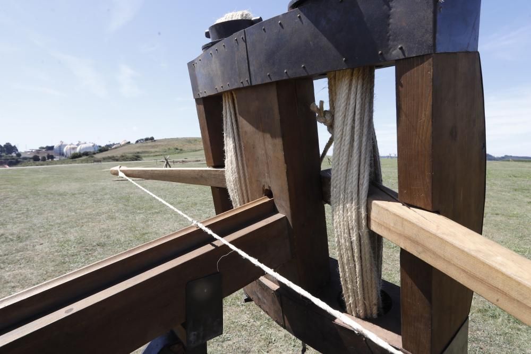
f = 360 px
Find the true width of the wooden plank @ (287, 168).
Answer: Close to 229 mm.
Ignore everything else; how wide is the black metal plate @ (204, 310)?
Answer: roughly 96 mm
Which one's longer overall, the black metal plate @ (204, 310) or the wooden plank @ (287, 168)?
Answer: It's the wooden plank.
What depth does the camera see the horizontal wooden rail @ (177, 174) at?
Answer: 1696 mm, roughly.
